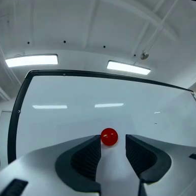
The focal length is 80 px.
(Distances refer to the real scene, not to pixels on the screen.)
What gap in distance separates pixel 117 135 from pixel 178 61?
11.092ft

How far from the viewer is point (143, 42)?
5.948 ft

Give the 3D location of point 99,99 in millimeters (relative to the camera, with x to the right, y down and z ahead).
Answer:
(3, 3, 168)

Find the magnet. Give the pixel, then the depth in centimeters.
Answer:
(108, 137), 11.7 centimeters

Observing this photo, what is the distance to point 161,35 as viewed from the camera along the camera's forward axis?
4.694 feet

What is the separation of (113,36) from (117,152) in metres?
2.451

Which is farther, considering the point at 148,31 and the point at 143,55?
the point at 148,31

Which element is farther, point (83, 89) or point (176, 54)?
point (176, 54)

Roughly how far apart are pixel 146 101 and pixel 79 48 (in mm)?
2287

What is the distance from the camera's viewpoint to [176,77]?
174.3 centimetres

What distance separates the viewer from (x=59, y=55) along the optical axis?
6.326 ft

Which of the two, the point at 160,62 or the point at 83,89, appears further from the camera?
the point at 160,62

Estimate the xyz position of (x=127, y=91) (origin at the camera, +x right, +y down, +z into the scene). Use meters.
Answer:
(0.080, -0.018, 0.197)

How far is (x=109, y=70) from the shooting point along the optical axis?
2.541 m

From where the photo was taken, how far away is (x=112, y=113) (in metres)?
0.155

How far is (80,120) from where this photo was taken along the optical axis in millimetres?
138

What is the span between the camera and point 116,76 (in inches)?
8.66

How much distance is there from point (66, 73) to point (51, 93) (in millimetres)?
63
